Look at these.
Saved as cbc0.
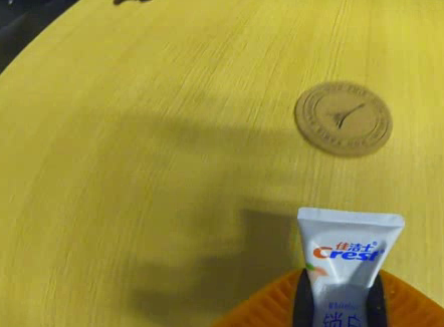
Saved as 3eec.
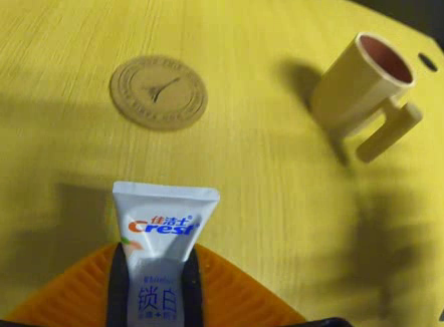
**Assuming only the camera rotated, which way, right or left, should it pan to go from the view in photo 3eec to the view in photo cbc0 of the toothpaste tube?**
left

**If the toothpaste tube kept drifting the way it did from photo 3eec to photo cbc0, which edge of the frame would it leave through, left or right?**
right

